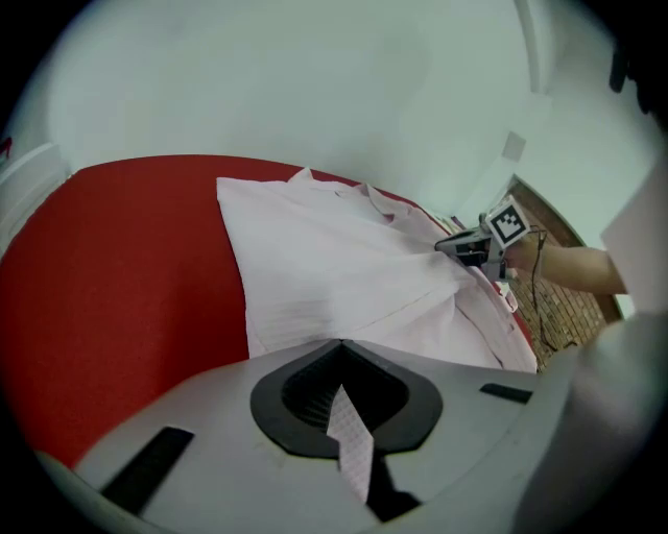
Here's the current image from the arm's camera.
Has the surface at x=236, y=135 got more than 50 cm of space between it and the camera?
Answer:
no
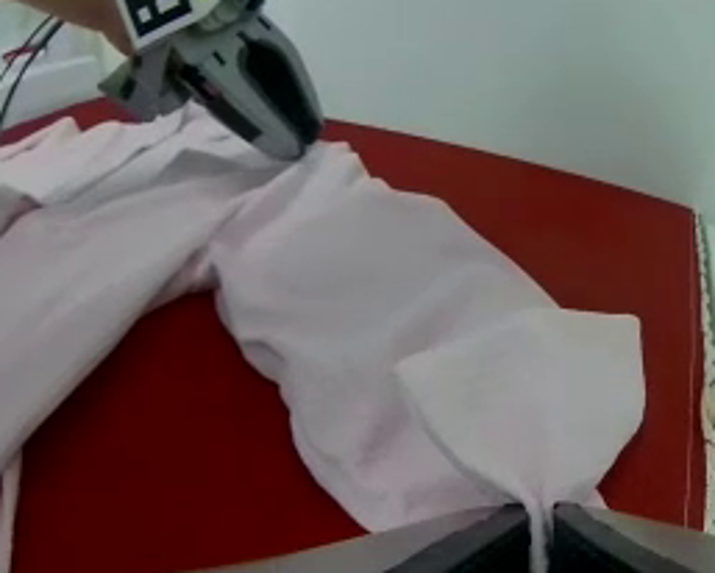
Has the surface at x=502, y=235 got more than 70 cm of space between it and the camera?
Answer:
no
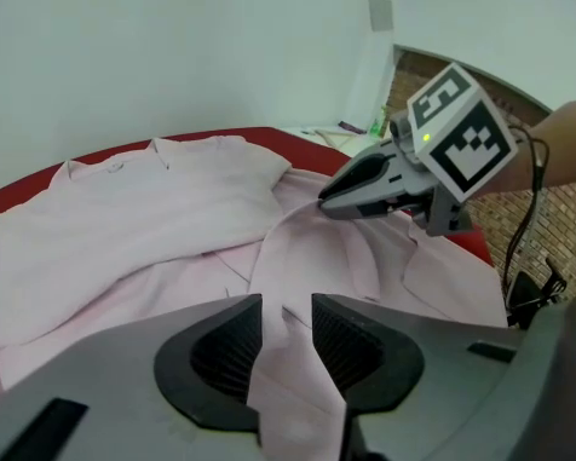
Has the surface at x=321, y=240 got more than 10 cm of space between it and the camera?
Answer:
yes
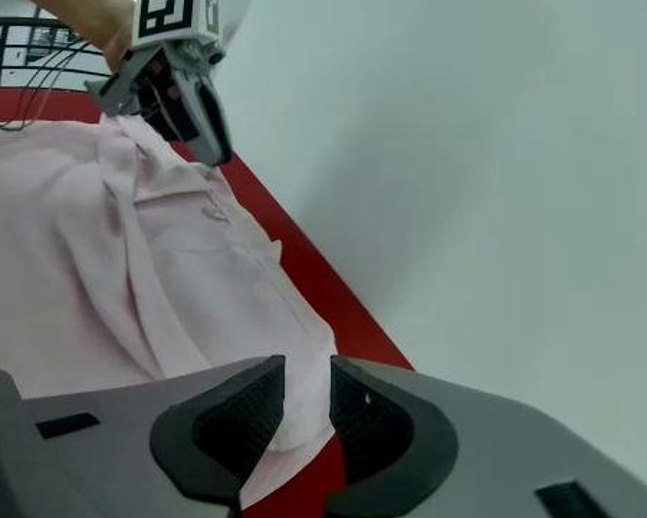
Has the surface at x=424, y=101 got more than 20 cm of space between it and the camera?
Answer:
yes
